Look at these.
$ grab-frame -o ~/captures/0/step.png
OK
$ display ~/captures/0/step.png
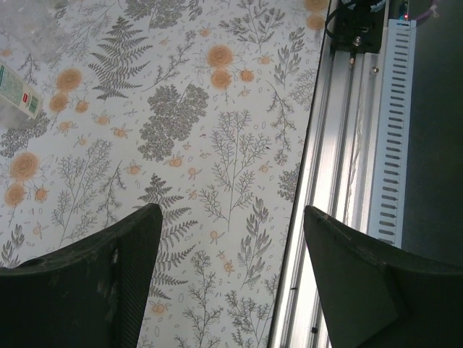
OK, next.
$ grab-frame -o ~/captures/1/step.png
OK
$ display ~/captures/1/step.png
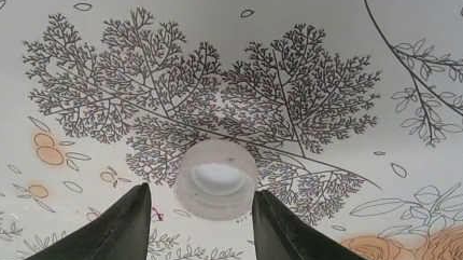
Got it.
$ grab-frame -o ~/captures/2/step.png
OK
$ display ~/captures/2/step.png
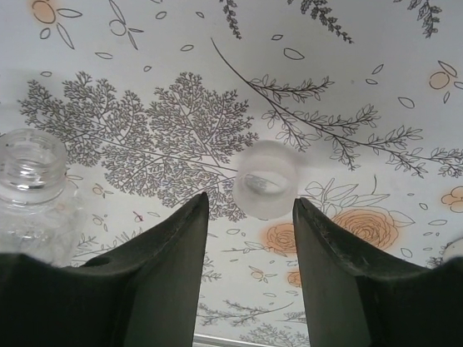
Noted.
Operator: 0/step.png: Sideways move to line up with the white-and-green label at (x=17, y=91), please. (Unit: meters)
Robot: left: 0.289
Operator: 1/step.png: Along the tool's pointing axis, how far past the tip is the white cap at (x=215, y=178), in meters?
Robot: 0.011
